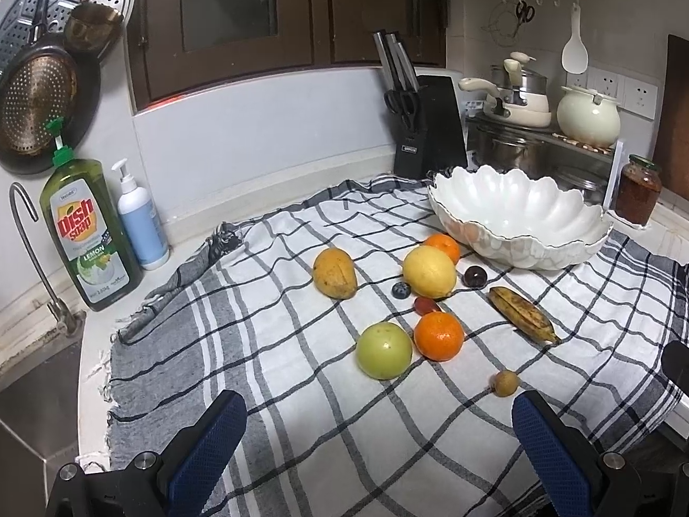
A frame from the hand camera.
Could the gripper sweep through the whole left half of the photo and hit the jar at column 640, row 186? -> No
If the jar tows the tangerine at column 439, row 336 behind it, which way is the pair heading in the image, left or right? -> Right
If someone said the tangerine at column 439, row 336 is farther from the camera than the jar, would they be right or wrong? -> Wrong
